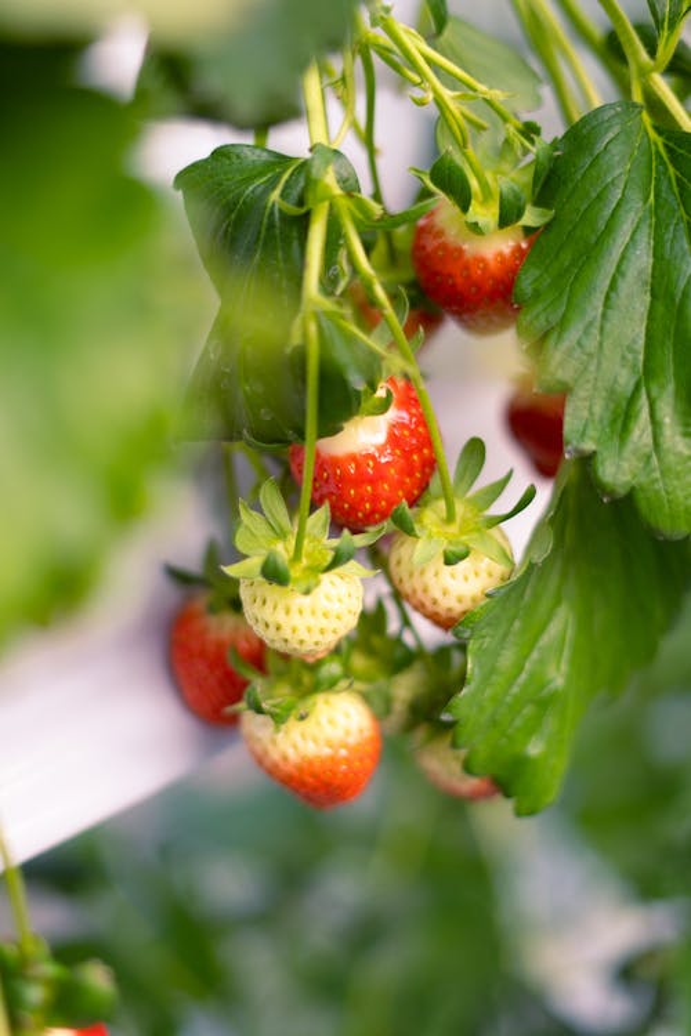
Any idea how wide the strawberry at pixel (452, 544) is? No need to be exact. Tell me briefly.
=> Close to 3 cm.
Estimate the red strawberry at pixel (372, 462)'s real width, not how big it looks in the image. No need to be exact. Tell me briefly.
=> My estimate is 3 cm.
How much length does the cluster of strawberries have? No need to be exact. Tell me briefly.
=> It's about 14 cm long.
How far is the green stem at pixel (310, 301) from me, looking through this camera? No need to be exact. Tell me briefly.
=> About 40 cm from the camera.
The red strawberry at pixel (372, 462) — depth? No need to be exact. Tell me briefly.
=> Depth: 47 cm.
